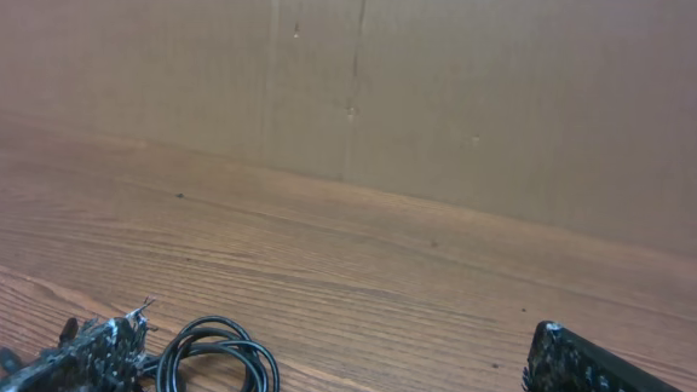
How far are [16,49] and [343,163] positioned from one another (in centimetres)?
68.9

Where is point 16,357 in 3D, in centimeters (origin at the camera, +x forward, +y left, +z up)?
(28.9, 25.1, -12.2)

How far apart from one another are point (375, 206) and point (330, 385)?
324mm

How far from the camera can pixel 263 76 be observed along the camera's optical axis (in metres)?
0.636

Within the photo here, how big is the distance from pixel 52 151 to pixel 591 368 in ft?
2.619

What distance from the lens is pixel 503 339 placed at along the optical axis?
1.199 ft

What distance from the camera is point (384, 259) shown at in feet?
1.524

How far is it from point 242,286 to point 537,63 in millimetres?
468

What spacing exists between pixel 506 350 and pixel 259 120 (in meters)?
0.504

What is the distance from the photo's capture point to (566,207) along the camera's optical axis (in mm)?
584

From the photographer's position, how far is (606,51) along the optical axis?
503mm

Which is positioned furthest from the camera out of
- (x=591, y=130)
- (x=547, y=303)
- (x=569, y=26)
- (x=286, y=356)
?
(x=591, y=130)

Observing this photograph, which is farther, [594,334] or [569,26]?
[569,26]

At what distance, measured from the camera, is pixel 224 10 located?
2.010ft

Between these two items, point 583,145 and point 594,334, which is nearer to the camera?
point 594,334

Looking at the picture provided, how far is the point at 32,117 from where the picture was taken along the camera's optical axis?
2.593 ft

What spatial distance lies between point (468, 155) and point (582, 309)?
260mm

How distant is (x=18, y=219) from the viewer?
0.454 metres

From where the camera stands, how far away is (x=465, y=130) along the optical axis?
58.3 cm

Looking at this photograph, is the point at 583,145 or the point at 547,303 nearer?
the point at 547,303

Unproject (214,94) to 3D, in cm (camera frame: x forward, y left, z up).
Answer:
(67.0, 23.0, 17.4)

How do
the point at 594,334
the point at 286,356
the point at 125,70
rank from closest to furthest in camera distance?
the point at 286,356
the point at 594,334
the point at 125,70

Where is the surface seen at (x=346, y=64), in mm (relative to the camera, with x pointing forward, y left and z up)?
(595, 3, 199)
